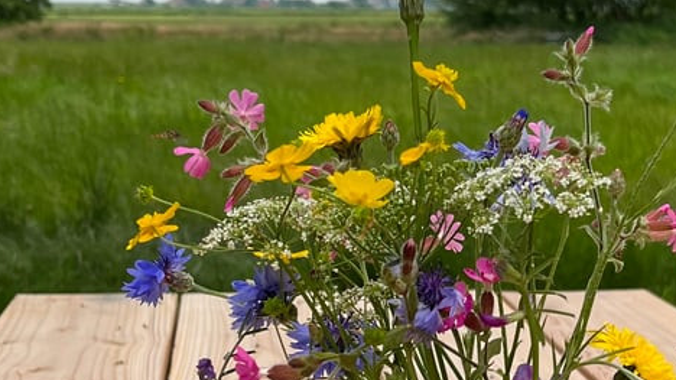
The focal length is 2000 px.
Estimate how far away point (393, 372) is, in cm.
92.1
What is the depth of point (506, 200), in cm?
87.8
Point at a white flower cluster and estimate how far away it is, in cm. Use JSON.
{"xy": [526, 191], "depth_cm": 88.6}
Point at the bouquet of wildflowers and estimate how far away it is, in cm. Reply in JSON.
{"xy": [419, 279], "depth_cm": 89.1}
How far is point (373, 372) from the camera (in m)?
0.906
